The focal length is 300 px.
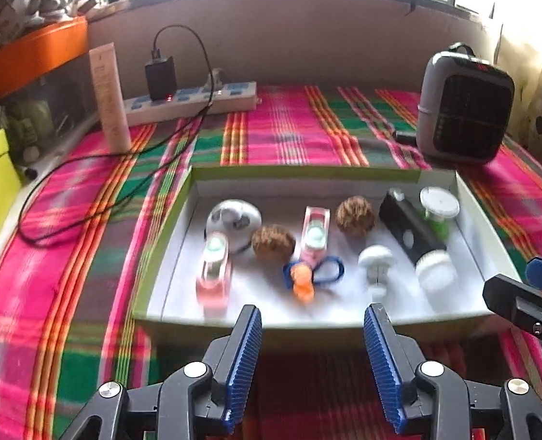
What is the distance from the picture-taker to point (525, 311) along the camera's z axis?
82 millimetres

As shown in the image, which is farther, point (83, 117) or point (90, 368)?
point (83, 117)

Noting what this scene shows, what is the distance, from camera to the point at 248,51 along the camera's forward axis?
514mm

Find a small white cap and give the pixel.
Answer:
(376,258)

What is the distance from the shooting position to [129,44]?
471mm

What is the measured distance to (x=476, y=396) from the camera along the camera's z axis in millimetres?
57

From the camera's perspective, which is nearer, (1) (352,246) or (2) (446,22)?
(1) (352,246)

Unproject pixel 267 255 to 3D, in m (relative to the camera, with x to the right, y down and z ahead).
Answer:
(-0.003, 0.024, 0.197)

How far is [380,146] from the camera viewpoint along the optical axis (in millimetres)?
331

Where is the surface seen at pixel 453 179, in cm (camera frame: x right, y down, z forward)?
(16.6, -4.0, 23.5)

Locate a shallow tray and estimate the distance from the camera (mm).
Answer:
(481, 217), 191 mm

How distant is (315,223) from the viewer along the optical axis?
0.686 feet

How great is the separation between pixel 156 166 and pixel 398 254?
0.886 feet

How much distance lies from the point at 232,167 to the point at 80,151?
0.310 meters

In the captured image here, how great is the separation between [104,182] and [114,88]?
0.116m

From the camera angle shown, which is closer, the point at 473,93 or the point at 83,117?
the point at 473,93

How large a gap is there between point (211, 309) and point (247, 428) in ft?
0.260

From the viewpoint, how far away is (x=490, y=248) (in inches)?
7.02

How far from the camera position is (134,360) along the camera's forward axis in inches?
6.30

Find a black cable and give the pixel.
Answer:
[71,198]
